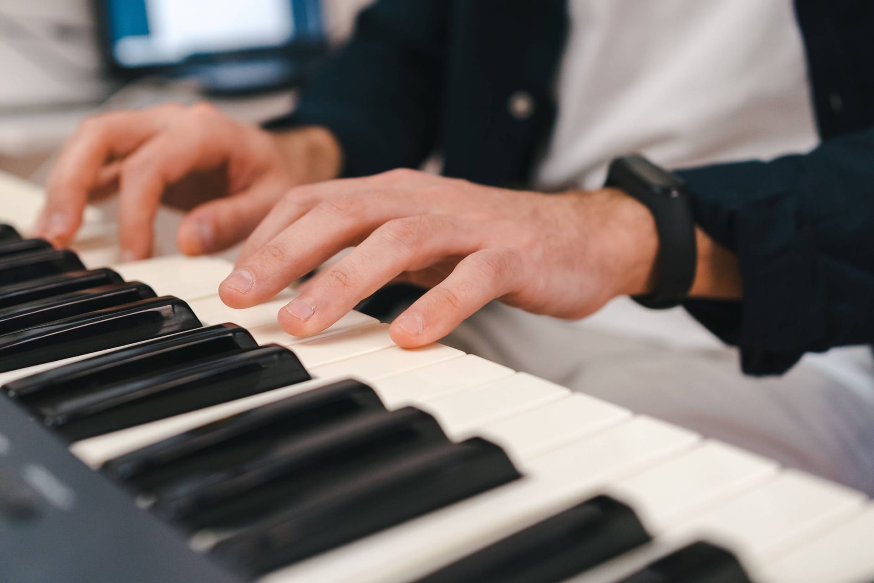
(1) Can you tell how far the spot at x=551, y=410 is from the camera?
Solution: 11.9 inches
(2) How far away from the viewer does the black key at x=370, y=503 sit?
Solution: 10.3 inches
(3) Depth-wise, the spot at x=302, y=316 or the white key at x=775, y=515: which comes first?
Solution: the white key at x=775, y=515
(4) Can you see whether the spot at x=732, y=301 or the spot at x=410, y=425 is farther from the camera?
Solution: the spot at x=732, y=301
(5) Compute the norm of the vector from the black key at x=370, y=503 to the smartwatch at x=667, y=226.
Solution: 9.3 inches
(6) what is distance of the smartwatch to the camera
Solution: 17.9 inches
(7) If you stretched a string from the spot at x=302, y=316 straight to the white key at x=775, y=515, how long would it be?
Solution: 6.0 inches
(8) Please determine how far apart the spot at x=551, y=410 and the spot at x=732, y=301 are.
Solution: 8.6 inches
